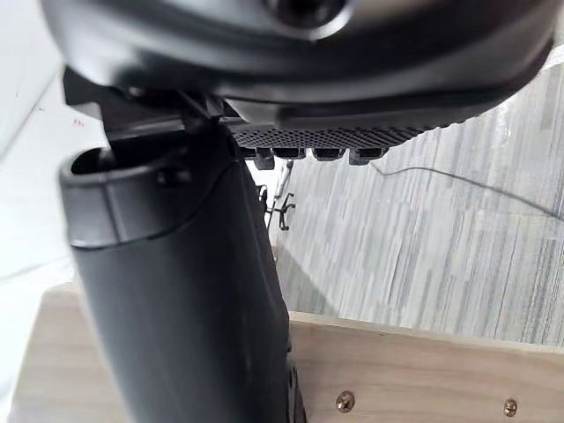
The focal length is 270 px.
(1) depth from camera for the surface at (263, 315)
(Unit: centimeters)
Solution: 6.3cm from the camera.
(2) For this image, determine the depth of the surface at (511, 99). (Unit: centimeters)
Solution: It's 84.6cm away.
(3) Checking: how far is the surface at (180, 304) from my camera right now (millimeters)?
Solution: The camera is 49mm from the surface at (180, 304).
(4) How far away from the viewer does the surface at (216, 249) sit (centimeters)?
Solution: Approximately 5.2cm.
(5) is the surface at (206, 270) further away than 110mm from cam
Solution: no
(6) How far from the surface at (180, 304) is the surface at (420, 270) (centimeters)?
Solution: Somewhere around 118.9cm.
